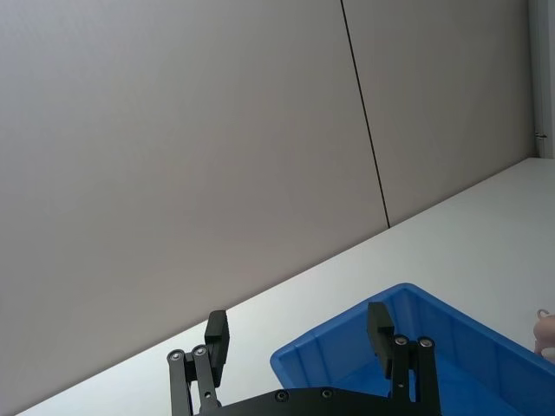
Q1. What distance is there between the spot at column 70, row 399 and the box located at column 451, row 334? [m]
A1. 0.514 metres

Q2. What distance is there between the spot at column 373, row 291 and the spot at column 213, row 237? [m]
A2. 0.263 metres

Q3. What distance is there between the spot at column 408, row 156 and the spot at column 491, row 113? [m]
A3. 0.236 metres

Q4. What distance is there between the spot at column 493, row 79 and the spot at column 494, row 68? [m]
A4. 0.022 metres

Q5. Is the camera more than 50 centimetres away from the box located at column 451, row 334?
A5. No

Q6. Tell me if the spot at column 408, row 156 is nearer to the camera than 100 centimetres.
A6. Yes

